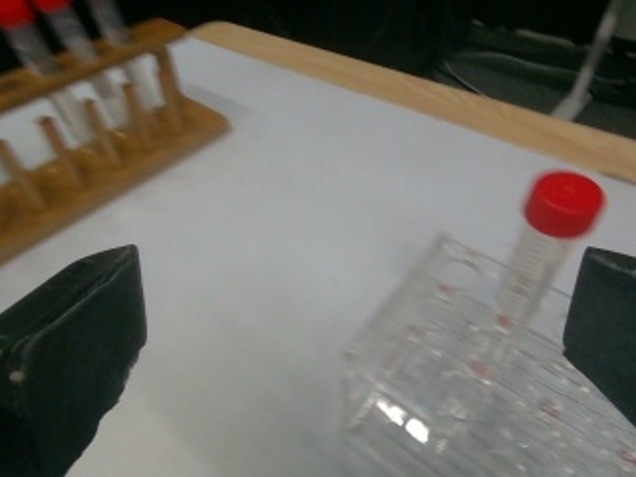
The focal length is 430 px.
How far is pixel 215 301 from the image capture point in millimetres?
262

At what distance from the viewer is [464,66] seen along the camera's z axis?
5.797 ft

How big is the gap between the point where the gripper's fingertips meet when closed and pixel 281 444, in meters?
0.132

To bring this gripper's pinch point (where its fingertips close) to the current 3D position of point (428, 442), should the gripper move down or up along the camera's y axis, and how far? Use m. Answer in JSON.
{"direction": "down", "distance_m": 0.088}

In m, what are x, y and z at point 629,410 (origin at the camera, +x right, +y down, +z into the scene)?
(0.053, 0.030, 0.075)

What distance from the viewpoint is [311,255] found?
11.22 inches

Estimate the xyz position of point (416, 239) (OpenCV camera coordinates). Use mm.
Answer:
(66, 1, 291)

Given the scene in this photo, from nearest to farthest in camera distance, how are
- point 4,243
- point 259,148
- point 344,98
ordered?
1. point 4,243
2. point 259,148
3. point 344,98

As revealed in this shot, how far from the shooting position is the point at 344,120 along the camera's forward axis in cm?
39.3

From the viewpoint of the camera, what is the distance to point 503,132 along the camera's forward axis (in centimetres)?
40.8

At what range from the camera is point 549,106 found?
5.057 ft

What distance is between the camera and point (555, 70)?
1689 millimetres

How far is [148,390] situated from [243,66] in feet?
1.210

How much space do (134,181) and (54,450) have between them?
301 millimetres

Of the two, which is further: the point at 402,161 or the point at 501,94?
the point at 501,94

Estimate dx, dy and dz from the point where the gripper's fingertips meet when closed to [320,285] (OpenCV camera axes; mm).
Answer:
(-5, 22, 155)

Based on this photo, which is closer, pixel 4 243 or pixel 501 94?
pixel 4 243

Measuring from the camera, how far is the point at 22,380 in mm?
54

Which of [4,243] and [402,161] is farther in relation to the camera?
[402,161]

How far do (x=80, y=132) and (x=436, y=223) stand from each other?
278mm

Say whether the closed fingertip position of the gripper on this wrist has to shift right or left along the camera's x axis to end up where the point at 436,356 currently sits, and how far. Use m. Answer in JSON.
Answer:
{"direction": "right", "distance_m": 0.055}

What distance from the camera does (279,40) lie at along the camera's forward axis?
56.8 centimetres

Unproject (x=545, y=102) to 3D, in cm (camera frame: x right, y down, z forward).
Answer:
(81.9, -49.0, 156.3)

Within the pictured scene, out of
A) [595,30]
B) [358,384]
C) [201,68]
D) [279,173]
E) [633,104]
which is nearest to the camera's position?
[358,384]

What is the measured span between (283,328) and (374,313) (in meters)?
0.054

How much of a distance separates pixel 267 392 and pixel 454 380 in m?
0.095

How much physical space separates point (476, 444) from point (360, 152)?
0.235m
